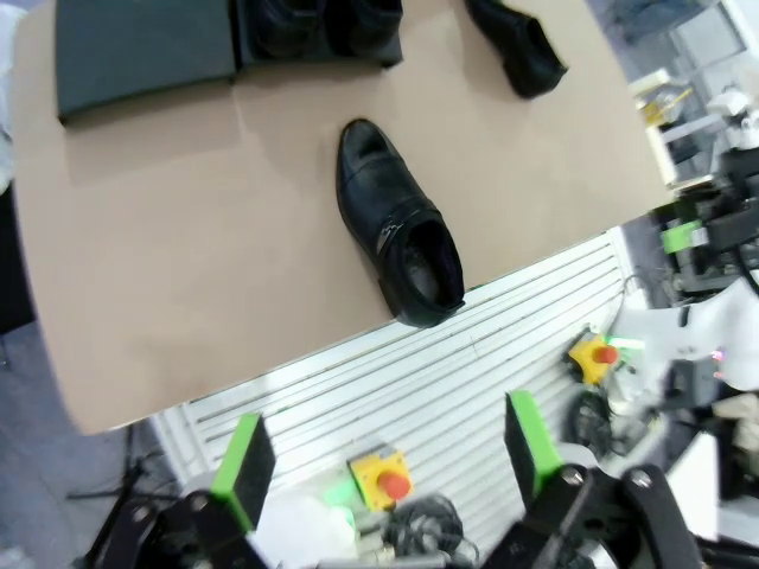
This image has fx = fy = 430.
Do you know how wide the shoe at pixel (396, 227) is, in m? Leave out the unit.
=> 0.105
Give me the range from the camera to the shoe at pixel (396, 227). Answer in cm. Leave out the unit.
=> 46.4
